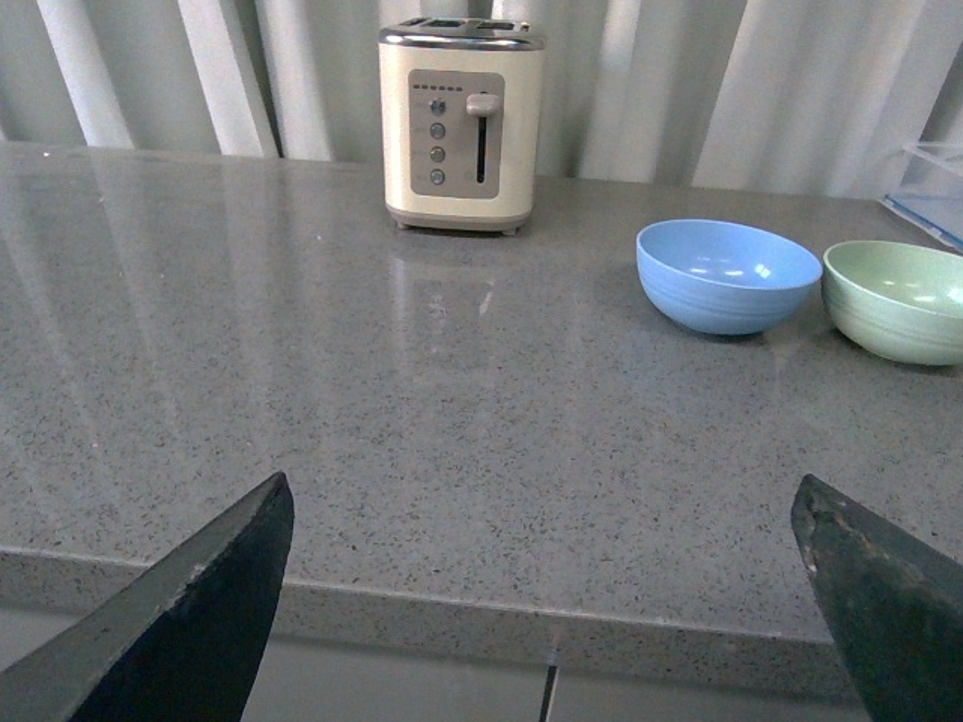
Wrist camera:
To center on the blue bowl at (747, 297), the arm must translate right.
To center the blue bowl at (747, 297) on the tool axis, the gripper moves 16.8 centimetres to the right and 8.7 centimetres down.
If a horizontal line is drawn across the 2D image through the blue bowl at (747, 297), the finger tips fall below it.
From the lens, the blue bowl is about 39.7 centimetres away.
